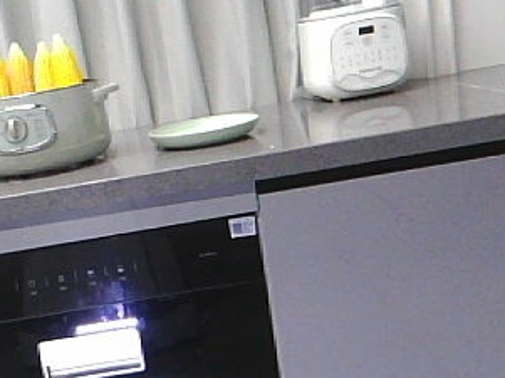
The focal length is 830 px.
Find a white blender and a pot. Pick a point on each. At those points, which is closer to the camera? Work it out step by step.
White blender: at (351, 24), depth ≈ 161.3 cm
Pot: at (46, 130), depth ≈ 134.4 cm
Comparison: 134.4 < 161.3
Closer: pot
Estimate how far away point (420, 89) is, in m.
1.661
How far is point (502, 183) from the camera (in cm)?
126.9
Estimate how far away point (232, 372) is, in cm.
135.8
